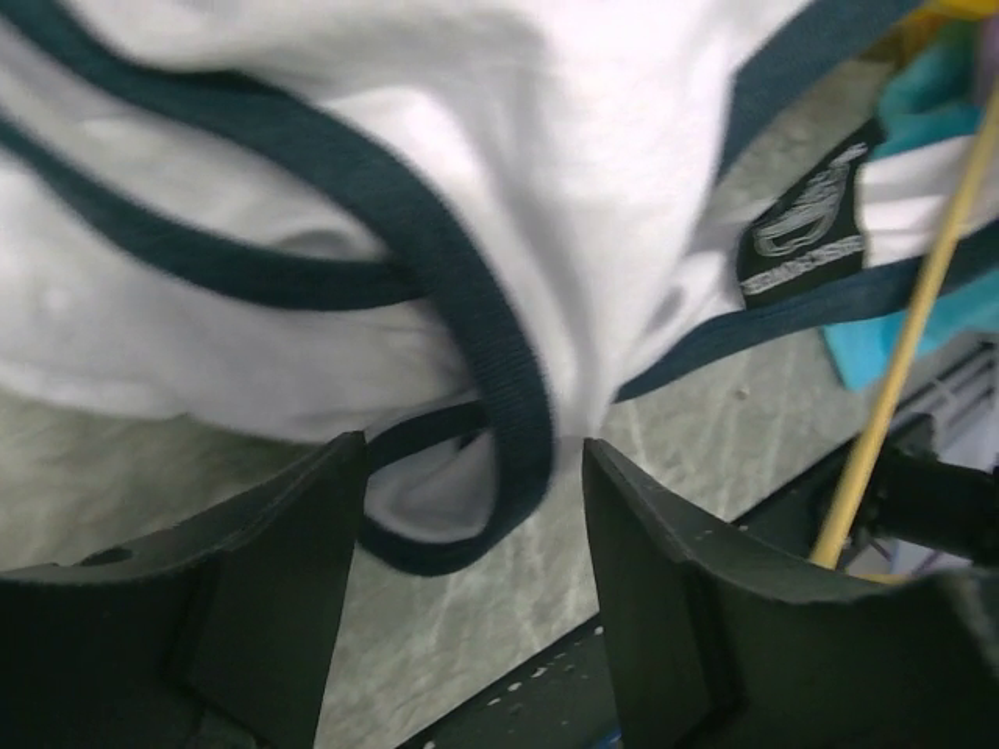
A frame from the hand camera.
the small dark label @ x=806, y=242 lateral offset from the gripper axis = right 86 millimetres
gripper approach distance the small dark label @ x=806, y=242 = 49 millimetres
